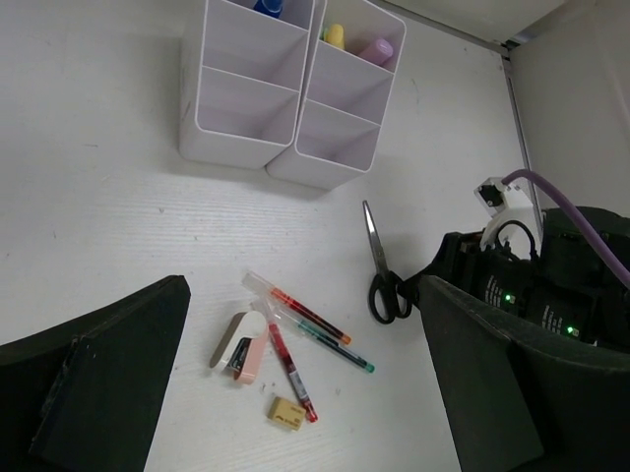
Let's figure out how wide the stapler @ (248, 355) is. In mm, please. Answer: My estimate is 41 mm.
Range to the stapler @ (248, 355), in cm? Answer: Roughly 36.0 cm from the viewpoint.
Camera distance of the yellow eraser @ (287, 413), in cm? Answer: It's roughly 38.1 cm from the lens.
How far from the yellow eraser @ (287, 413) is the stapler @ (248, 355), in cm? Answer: roughly 7.6 cm
